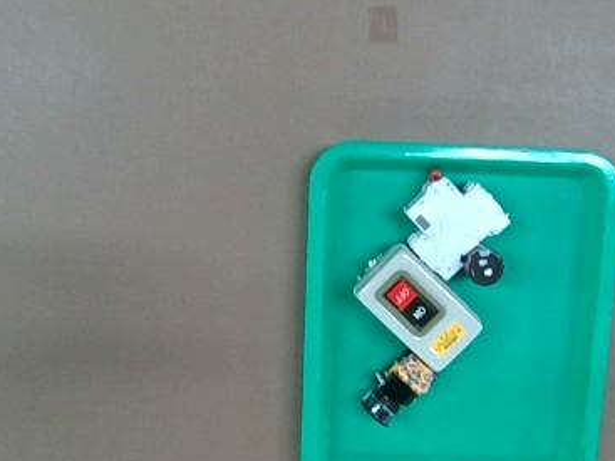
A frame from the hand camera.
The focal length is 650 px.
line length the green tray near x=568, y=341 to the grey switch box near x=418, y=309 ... 16 centimetres.
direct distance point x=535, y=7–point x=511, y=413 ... 36 centimetres.
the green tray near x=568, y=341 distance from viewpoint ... 58 centimetres.
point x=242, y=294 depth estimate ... 58 centimetres.
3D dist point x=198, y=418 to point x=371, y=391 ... 16 centimetres.
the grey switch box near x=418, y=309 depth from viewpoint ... 52 centimetres.
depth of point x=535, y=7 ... 54 centimetres.
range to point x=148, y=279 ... 58 centimetres.
